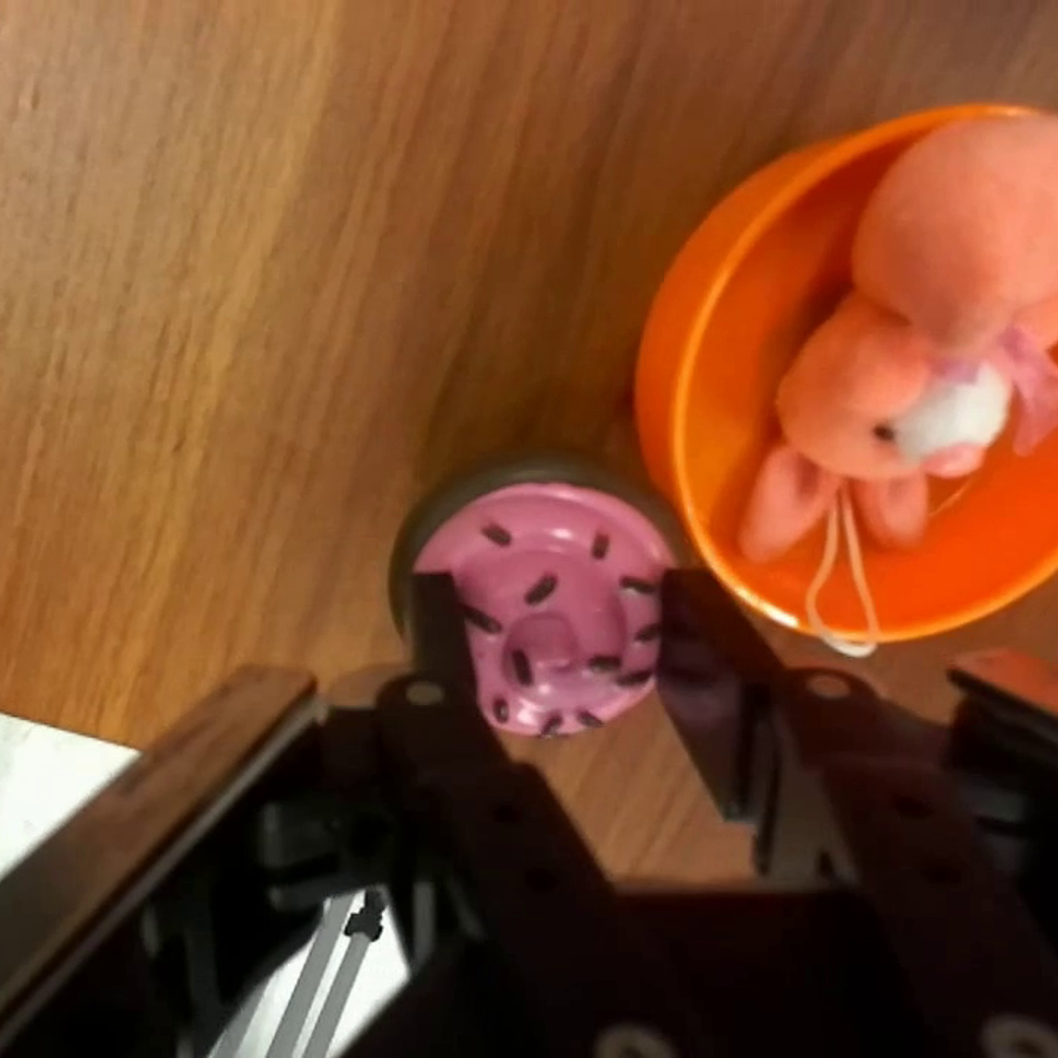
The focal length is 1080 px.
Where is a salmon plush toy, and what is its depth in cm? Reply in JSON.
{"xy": [1024, 207], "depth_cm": 14.8}
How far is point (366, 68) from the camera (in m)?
0.184
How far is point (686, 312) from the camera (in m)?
0.174
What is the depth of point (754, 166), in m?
0.191
